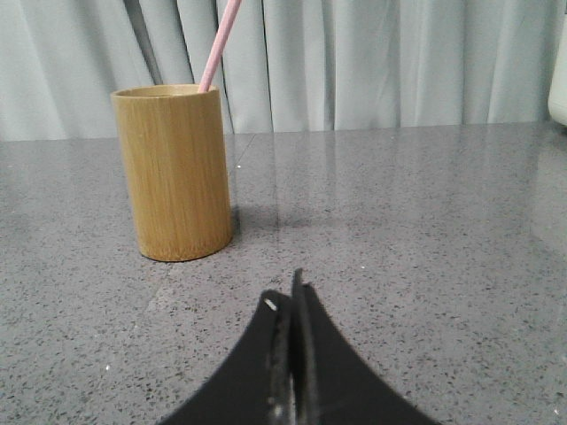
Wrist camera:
sideways alignment to the tall yellow-brown bamboo holder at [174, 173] - 83 mm left.
approach-axis distance from the fingertips to the tall yellow-brown bamboo holder - 211 mm.
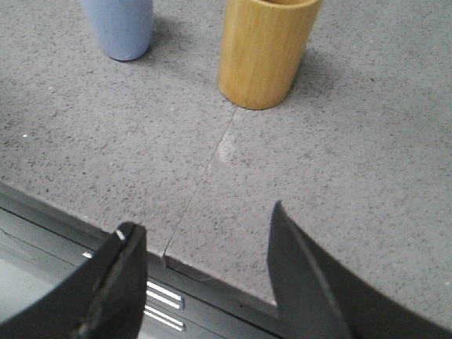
sideways alignment to the stone - 5 mm right.
approach-axis distance from the fingertips to the stone - 238 mm.
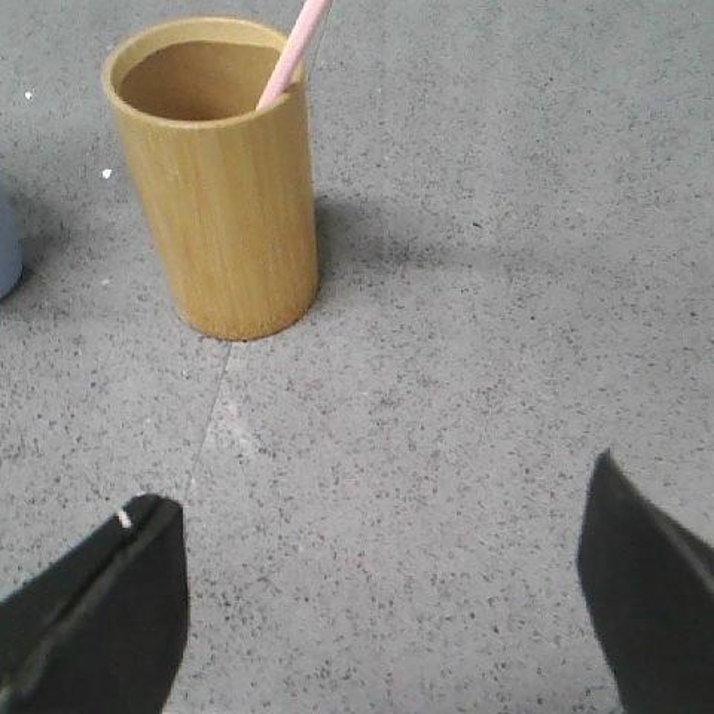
sideways alignment to the pink chopstick at [290, 52] - 32 mm left.
approach-axis distance from the fingertips to the pink chopstick at [290, 52] - 196 mm.
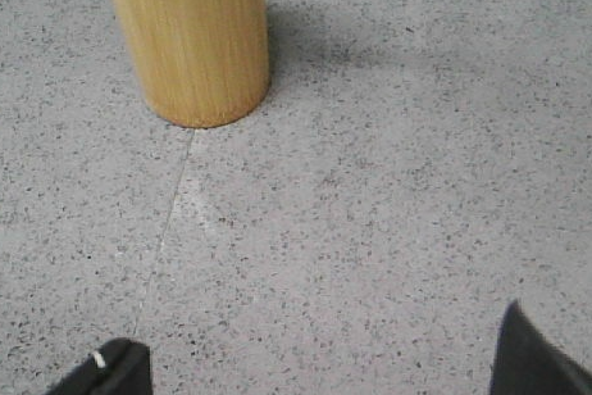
sideways alignment to the holder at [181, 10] - 64 mm left.
approach-axis distance from the fingertips to the stone - 211 mm.
